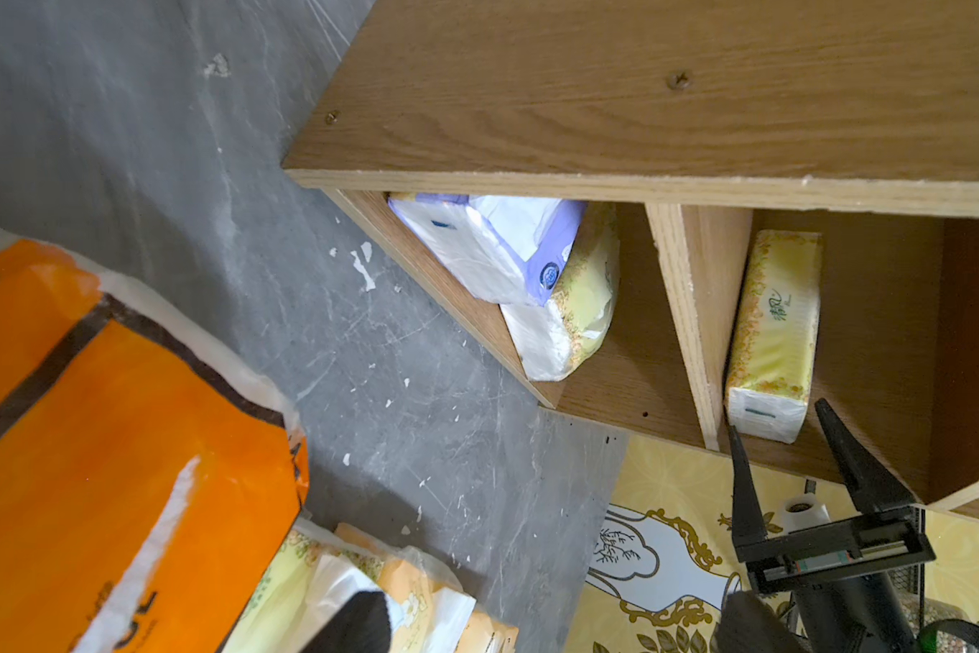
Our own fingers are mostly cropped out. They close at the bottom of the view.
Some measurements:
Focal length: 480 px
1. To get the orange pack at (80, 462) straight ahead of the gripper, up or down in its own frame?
up
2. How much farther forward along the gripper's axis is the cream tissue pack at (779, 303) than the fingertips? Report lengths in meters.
0.252
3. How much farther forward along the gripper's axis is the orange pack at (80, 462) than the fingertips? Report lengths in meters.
0.018
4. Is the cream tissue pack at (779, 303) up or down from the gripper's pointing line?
down
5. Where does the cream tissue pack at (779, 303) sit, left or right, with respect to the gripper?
right
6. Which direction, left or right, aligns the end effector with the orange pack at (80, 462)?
left
